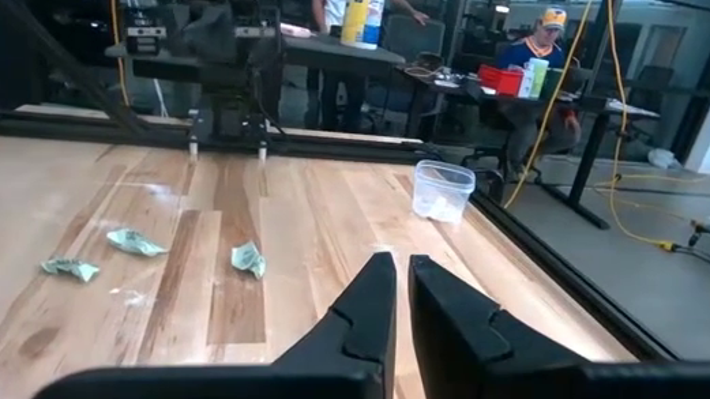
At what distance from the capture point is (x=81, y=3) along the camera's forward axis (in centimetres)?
325.4

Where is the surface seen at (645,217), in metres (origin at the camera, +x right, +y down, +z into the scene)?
(2.332, 0.142, 3.462)

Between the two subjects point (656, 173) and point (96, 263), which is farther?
point (656, 173)

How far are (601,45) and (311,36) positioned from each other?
290.5 centimetres

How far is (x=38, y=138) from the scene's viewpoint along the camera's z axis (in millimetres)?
680

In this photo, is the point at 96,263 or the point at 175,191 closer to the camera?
the point at 96,263

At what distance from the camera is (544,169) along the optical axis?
3761mm

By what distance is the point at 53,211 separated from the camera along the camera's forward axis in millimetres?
480

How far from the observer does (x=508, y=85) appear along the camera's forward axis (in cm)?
272.4

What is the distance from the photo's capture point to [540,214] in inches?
130.64

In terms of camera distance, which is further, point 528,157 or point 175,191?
point 528,157

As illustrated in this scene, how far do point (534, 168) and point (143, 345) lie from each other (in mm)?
3797

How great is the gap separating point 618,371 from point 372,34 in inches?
57.74

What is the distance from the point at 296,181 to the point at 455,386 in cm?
60.9

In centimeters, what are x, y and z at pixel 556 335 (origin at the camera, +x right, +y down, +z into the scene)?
(18.5, 12.5, 39.9)

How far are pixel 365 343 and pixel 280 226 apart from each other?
46.9 centimetres

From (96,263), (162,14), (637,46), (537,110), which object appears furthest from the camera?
(637,46)

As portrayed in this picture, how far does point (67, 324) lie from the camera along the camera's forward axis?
33.2 centimetres

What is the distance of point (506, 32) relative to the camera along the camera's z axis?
3.578 m

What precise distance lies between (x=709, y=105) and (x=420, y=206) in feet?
16.926

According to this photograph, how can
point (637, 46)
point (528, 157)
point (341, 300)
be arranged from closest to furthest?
point (341, 300), point (528, 157), point (637, 46)

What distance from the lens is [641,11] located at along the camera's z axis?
3.951m

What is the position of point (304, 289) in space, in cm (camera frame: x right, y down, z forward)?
(-4.7, 8.4, 41.5)
